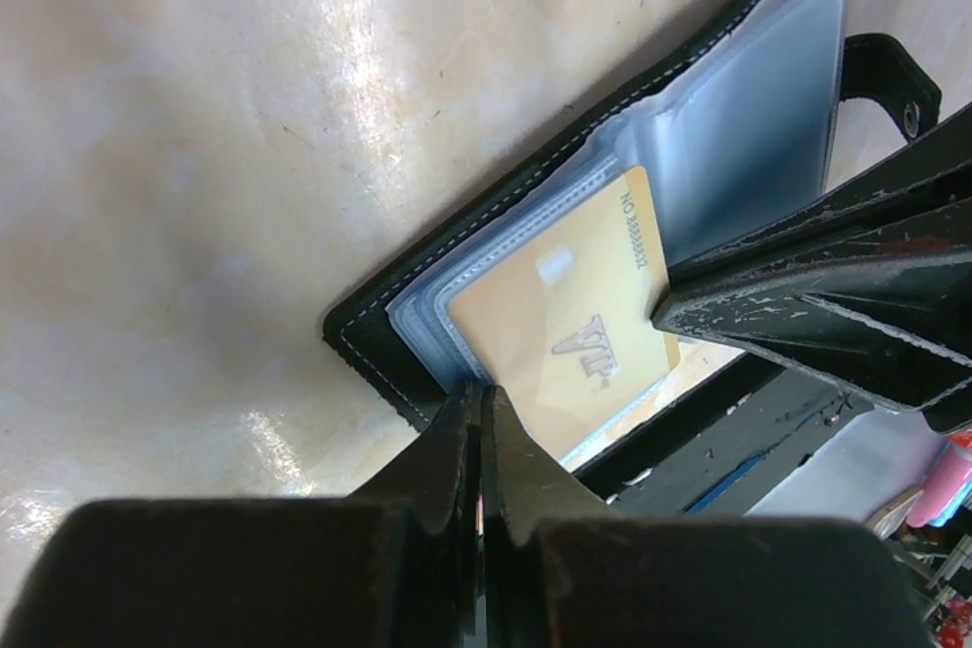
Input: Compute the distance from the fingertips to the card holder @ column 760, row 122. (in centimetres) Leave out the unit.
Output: 10.3
